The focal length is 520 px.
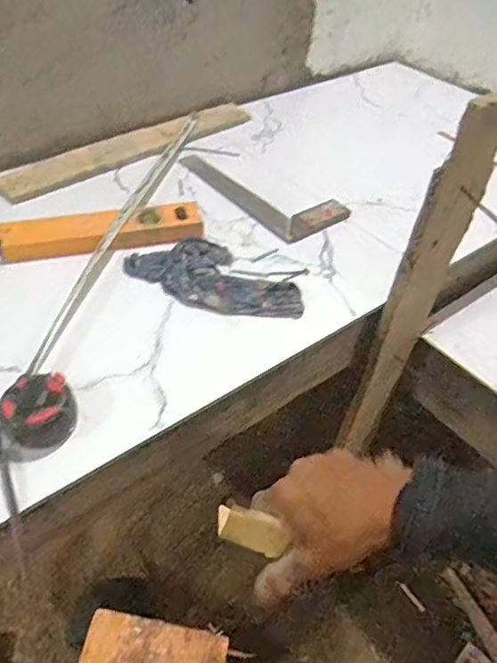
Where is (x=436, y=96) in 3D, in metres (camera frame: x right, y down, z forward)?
(0.401, -0.500, 1.103)

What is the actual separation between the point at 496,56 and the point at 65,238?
99.6 centimetres

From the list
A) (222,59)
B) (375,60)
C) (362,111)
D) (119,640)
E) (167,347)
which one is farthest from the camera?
(375,60)

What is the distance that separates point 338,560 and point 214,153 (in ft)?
2.460

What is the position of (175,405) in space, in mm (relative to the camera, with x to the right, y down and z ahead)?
(-77, 79, 551)

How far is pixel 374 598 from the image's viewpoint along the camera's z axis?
119.3 cm

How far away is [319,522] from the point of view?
0.394 metres

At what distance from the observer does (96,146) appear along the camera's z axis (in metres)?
0.906

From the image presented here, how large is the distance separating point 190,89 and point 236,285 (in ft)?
1.689

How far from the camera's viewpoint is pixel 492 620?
3.778 feet

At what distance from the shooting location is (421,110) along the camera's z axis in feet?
3.521

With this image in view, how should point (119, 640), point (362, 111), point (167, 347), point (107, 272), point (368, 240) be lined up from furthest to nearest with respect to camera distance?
point (362, 111) > point (368, 240) > point (107, 272) > point (167, 347) > point (119, 640)

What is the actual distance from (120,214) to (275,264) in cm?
22.7

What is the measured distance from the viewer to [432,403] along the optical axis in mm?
858

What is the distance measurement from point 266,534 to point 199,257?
0.392 meters

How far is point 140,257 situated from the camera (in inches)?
27.85

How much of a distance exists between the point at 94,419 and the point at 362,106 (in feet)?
3.171

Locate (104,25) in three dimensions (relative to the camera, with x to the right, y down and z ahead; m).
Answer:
(-0.233, -0.495, 0.837)

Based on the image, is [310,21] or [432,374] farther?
[310,21]

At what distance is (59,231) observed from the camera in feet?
2.335

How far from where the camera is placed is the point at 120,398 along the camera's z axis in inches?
21.80

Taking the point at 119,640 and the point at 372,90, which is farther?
the point at 372,90

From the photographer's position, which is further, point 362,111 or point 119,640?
point 362,111
